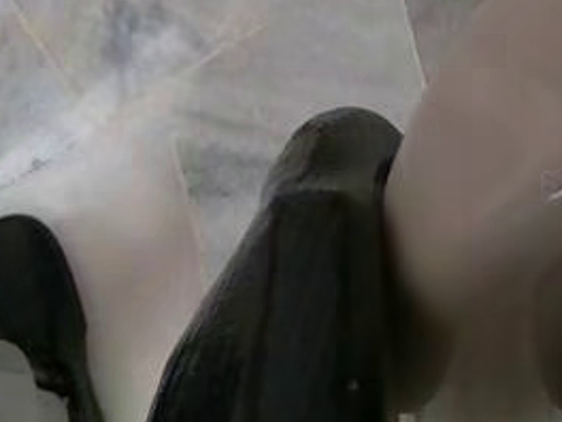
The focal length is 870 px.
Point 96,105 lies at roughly 0.65 m from the camera.
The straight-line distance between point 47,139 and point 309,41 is 0.21 m.
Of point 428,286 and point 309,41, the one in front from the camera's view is point 428,286.
